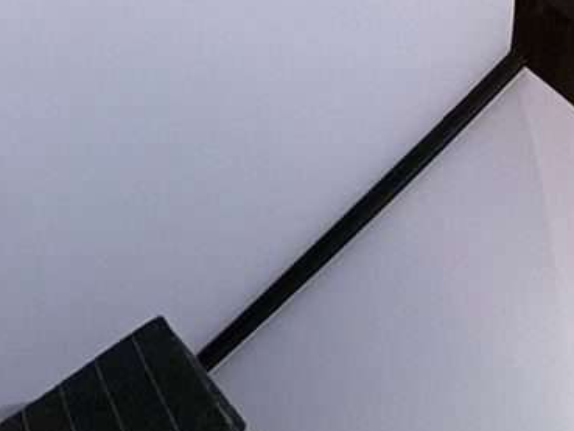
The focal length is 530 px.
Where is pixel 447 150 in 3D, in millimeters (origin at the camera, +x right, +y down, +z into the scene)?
(275, -114, 890)

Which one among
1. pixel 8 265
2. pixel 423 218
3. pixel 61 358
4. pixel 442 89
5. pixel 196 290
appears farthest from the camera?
pixel 423 218

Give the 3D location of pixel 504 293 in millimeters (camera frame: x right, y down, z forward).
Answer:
(348, 116, 797)

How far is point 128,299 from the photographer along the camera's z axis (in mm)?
626

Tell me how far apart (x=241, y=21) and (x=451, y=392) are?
64.0 centimetres

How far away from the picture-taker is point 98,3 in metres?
0.332

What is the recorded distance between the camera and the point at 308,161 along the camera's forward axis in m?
0.685

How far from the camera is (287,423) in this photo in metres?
0.871

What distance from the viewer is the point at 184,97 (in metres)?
0.454

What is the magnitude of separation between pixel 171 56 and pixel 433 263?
589 mm

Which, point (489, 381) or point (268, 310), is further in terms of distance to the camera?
point (268, 310)

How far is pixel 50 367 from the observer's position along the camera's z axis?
1.999 feet

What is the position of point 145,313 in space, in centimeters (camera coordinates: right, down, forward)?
(-18.7, 12.9, 67.9)

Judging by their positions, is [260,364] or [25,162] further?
[260,364]

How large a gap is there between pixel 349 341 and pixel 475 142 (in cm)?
39.9

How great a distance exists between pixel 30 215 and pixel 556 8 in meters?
2.793

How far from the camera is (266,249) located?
78.8cm

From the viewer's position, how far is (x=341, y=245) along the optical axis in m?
0.905

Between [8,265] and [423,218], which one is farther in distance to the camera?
[423,218]

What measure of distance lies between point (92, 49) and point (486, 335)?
0.700m

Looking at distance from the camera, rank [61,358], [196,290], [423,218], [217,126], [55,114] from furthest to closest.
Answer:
[423,218] > [196,290] > [61,358] > [217,126] > [55,114]

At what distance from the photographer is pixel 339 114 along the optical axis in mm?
651

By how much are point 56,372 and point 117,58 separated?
1.455 feet
